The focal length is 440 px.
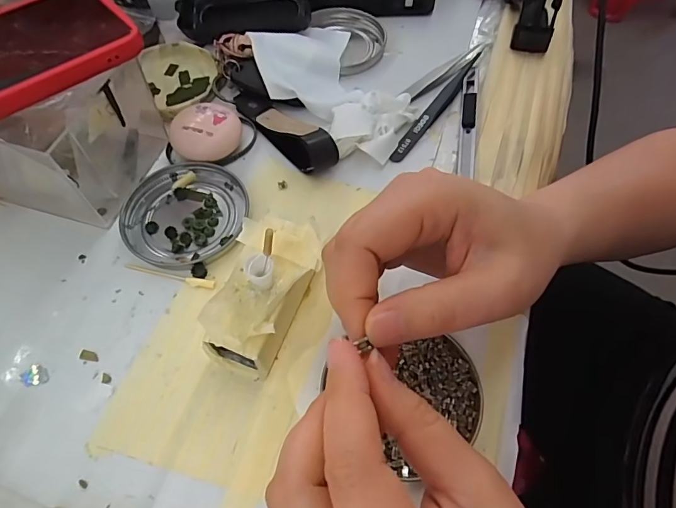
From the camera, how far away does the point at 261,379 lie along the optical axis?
23.8 centimetres

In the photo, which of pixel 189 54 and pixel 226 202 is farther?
pixel 189 54

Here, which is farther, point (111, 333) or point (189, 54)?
point (189, 54)

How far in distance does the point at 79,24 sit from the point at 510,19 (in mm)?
378

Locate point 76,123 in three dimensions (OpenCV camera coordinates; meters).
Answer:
(-0.143, -0.071, 0.243)

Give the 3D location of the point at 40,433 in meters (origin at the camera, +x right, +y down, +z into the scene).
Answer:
(-0.150, 0.091, 0.225)

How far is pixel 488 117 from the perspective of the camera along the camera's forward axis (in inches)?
12.94

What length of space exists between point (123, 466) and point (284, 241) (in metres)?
0.136

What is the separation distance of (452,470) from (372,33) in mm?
362

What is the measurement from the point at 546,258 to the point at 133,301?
0.735 ft

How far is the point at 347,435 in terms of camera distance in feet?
0.425

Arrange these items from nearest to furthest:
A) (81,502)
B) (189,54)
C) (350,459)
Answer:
(350,459) < (81,502) < (189,54)

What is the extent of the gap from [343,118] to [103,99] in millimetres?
149

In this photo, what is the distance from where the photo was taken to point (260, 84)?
0.331m

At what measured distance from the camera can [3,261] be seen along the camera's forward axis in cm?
27.7

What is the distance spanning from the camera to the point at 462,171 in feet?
0.998

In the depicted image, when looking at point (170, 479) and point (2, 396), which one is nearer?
point (170, 479)

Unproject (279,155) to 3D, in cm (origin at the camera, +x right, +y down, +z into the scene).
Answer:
(-4.2, -7.0, 31.6)

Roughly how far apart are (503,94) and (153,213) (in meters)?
0.269

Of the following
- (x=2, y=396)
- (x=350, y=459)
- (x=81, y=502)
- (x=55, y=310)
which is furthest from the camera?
(x=55, y=310)

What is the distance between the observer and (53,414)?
22.9cm

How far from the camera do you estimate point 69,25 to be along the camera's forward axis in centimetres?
38.8

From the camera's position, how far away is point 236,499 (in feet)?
0.686
